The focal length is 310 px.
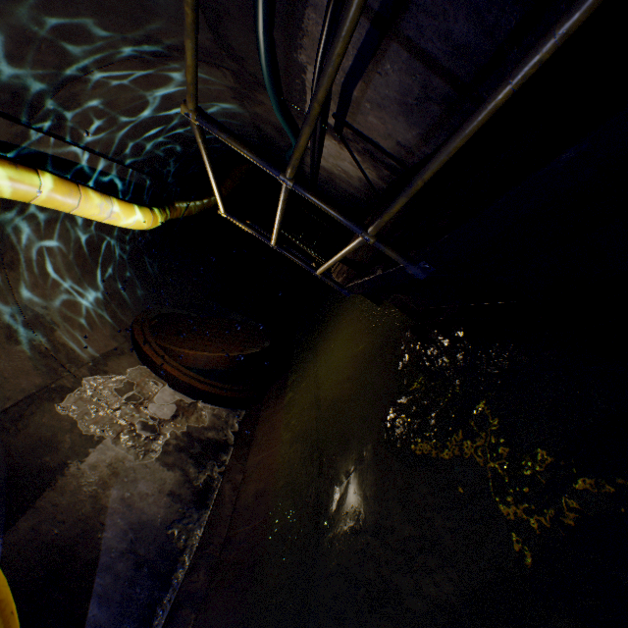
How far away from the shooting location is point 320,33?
88.8 inches

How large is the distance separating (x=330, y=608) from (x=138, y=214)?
5.39m

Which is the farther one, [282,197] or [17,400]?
[17,400]

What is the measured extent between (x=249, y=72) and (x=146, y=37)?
103 centimetres

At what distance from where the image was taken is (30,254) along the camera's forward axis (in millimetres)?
4328

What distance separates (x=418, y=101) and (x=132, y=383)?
17.1 feet

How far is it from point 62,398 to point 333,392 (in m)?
3.49

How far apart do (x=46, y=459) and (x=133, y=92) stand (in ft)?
14.7

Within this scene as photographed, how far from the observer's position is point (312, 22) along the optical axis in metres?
2.21

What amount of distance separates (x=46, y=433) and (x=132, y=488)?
1123 mm

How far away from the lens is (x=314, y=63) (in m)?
2.50

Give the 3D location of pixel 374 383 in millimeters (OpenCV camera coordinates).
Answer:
(679, 779, 3535)

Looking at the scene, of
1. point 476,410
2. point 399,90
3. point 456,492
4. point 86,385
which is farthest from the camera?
point 86,385

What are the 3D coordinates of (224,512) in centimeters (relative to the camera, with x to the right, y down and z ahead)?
(-110, 243, 384)

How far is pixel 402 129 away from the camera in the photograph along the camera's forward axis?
263 cm

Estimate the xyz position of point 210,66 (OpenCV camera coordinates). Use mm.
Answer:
(-1171, -2802, 3551)

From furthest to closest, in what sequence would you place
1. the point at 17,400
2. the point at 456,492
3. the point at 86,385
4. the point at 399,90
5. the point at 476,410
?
1. the point at 86,385
2. the point at 17,400
3. the point at 399,90
4. the point at 476,410
5. the point at 456,492

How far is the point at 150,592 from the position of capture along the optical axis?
3.01 meters

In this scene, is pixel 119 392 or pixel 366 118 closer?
pixel 366 118

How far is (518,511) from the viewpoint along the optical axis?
145 centimetres

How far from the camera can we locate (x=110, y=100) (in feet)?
13.3

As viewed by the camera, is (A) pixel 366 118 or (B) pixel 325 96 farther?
(A) pixel 366 118

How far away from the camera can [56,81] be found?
11.1ft
